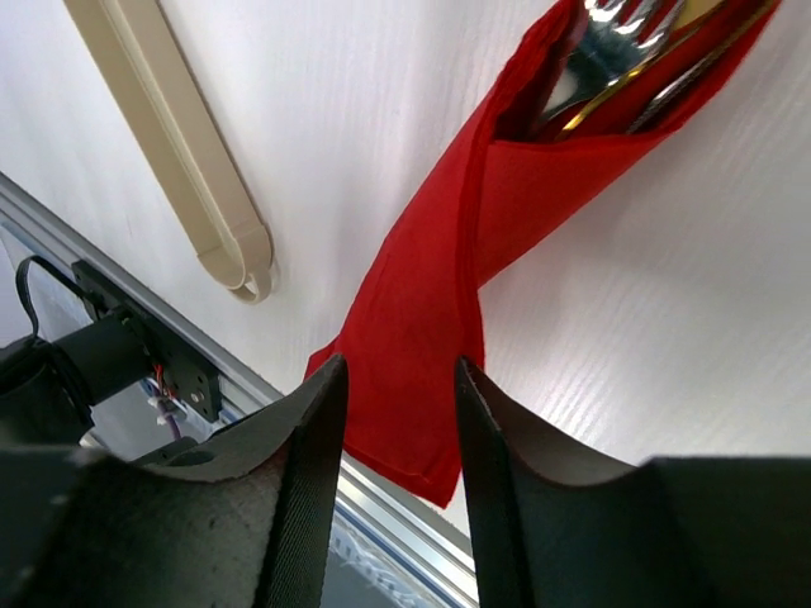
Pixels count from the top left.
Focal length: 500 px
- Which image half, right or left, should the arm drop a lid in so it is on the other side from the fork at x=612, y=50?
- Left
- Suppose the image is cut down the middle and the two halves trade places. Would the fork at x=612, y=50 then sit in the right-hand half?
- No
